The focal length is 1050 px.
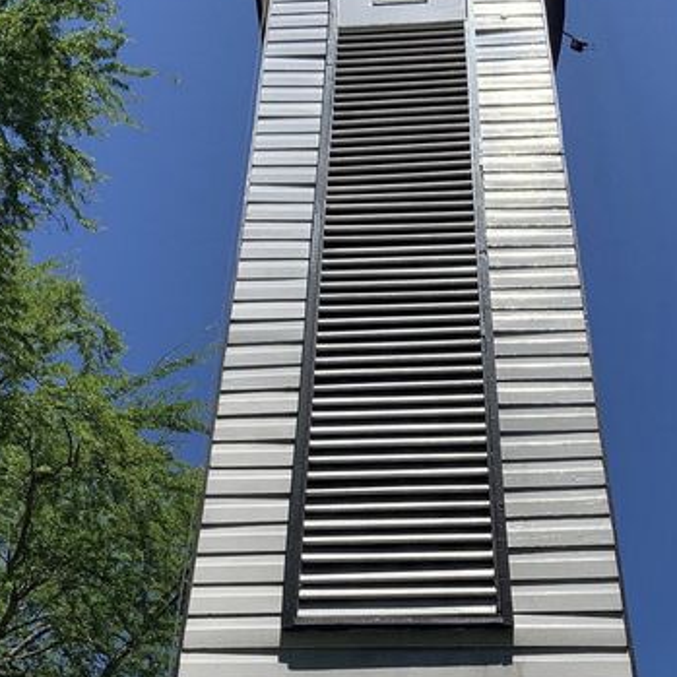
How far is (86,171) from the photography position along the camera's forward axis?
9391 millimetres

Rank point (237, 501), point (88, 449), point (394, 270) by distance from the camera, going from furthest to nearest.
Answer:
point (88, 449) → point (394, 270) → point (237, 501)

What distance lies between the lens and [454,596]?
5.36m

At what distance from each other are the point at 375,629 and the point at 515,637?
69cm

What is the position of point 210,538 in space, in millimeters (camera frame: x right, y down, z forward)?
(-688, 1080, 5767)

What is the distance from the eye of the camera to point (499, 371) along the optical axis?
6378 millimetres

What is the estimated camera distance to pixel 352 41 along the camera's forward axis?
9.02m

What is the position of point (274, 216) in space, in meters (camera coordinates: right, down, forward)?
(-0.45, -0.88, 7.53)

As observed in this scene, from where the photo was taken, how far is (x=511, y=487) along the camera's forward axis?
5.81m

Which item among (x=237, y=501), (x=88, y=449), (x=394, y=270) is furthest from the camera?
(x=88, y=449)

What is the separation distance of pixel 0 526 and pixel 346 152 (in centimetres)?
462

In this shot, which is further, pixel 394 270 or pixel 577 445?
pixel 394 270

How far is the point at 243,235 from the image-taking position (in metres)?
7.40

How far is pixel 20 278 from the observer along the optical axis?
10.5 m

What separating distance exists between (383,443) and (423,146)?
2.75 m

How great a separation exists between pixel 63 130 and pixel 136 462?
3075 millimetres

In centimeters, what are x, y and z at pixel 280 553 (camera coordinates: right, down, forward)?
(-31, 114, 565)

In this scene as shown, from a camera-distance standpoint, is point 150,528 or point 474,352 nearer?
point 474,352

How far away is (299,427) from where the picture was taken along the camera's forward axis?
20.4ft

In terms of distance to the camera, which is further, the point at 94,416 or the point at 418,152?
the point at 94,416

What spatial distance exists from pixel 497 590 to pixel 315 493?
1174mm

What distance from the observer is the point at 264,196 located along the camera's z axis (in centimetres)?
767

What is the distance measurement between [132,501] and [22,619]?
147cm
